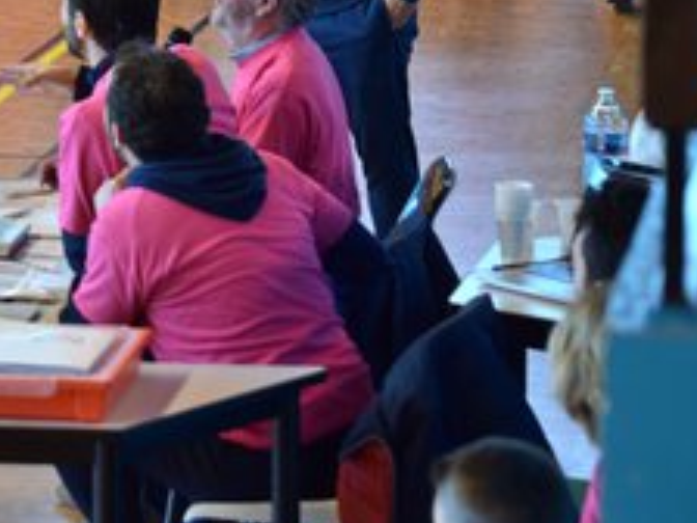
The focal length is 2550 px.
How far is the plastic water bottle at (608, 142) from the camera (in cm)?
631.6
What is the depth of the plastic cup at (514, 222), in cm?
571.5
